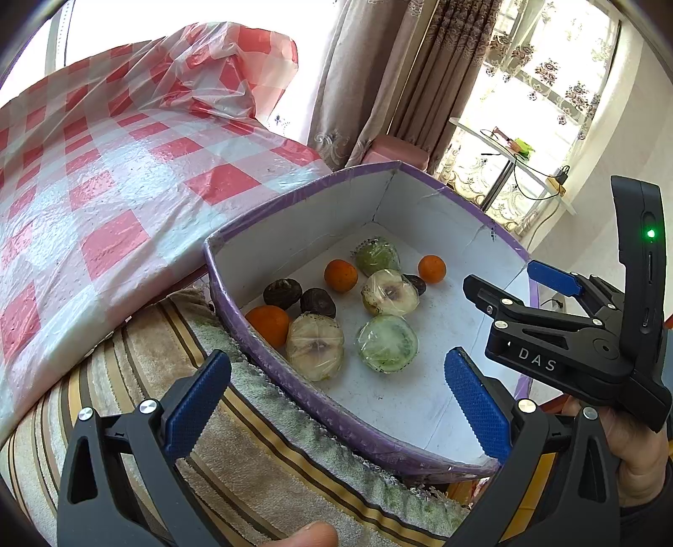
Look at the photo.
The striped towel seen at (261, 459) — depth? Measure in cm. approximately 9.4 cm
Quick sanity check: the spot at pixel (263, 221) more than 40 cm out from the camera? (yes/no) no
For this photo, is the spot at pixel (157, 398) or the spot at pixel (472, 355) closer to the camera? the spot at pixel (157, 398)
How far away does the spot at pixel (176, 194) sit from the point where this was shot? Measure in cm. approximately 18.6 cm
Order the spot at pixel (482, 291) and the spot at pixel (475, 400) by distance to the camera: which is closest? the spot at pixel (475, 400)
Please compute the straight-line distance between the spot at pixel (491, 380) and the striped towel seen at (261, 459). Measure in cm. approximately 10.3 cm
Give me the depth of the spot at pixel (491, 380). Measure in cm. approximately 7.6 cm
